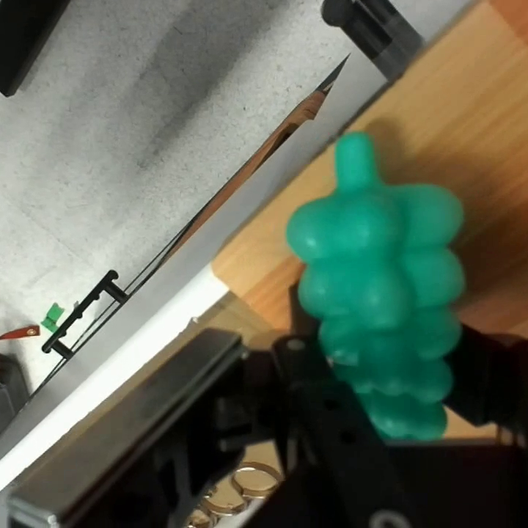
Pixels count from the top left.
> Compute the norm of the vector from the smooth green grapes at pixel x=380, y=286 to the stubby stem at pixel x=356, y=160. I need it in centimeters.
Roughly 3.2 cm in a straight line.
